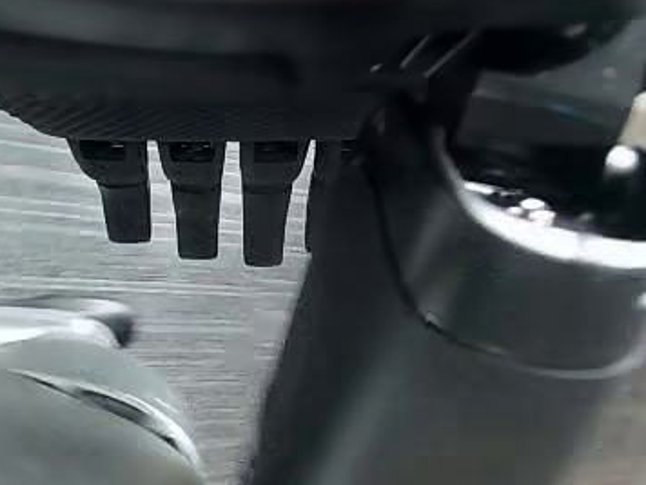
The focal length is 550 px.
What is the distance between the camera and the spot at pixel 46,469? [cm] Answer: That's 10.8 cm.
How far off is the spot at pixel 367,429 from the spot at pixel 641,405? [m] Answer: Close to 1.038 m.
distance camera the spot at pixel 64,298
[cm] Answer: I'd say 55.6 cm.
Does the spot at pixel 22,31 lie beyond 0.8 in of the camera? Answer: yes
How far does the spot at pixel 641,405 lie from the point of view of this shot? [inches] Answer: I'd say 37.6 in.
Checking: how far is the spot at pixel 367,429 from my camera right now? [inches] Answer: I'd say 2.7 in.
